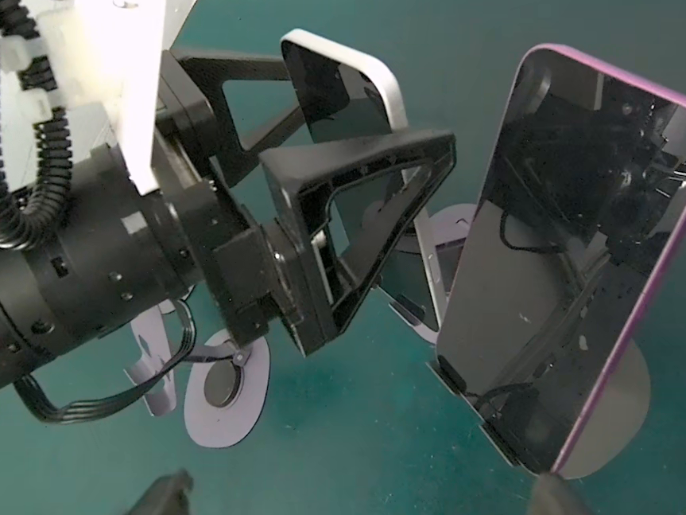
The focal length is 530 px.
### If a horizontal line sweeps down the photo from its top edge, which would it touch first, the white-edged phone seen at (378,80) or the purple-edged phone seen at (582,252)?
the white-edged phone

### A robot computes the horizontal offset from the purple-edged phone seen at (582,252) to the white-edged phone seen at (378,80) in image pixels, with x increasing rightward. Is that offset positive or negative?
negative

### If this photo were printed on thin paper and held up to a light, would the purple-edged phone seen at (582,252) look to the right or left of the white-edged phone seen at (378,80) when seen from the back?
left

